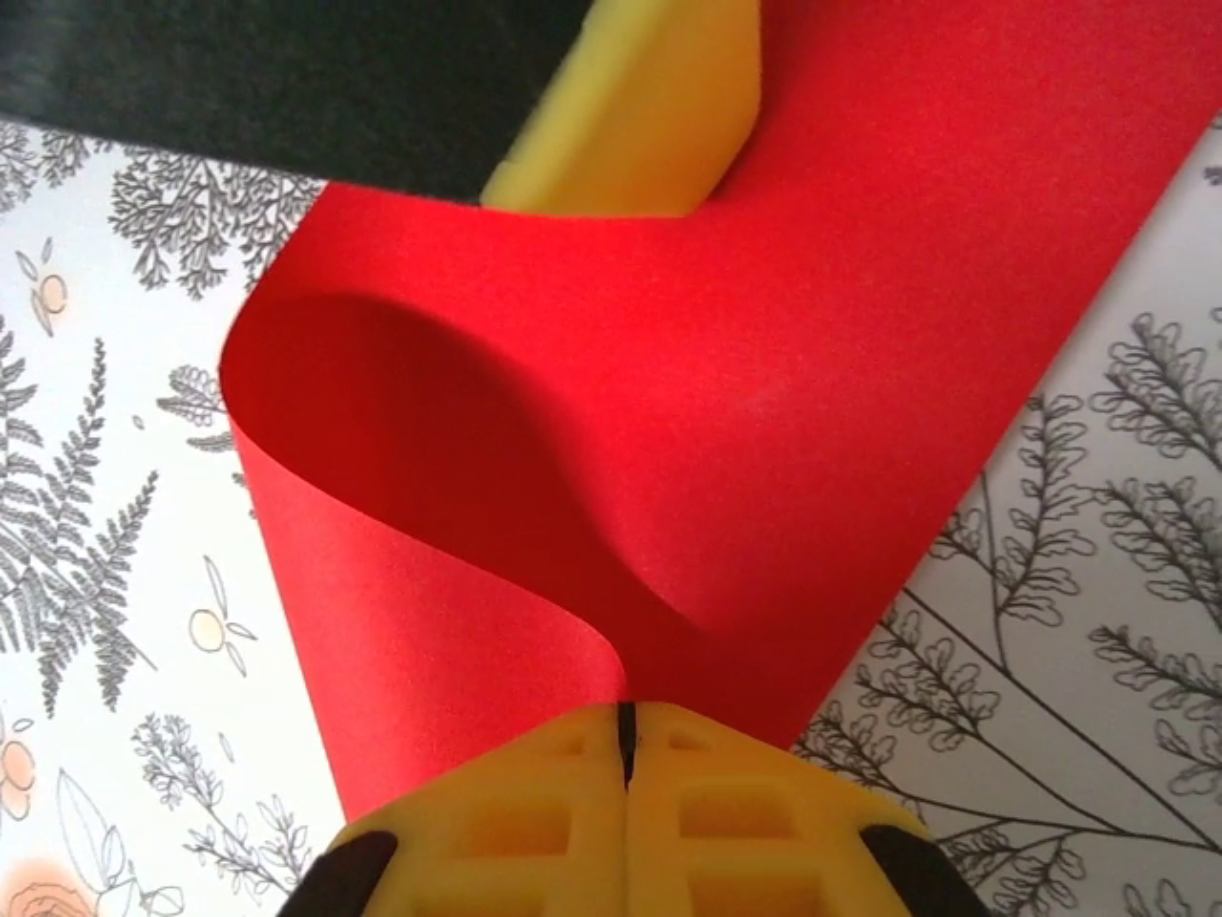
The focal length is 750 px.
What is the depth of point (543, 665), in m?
0.109
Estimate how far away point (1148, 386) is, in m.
0.081
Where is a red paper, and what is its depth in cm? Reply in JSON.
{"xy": [569, 463], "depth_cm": 10.6}
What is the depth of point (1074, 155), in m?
0.081
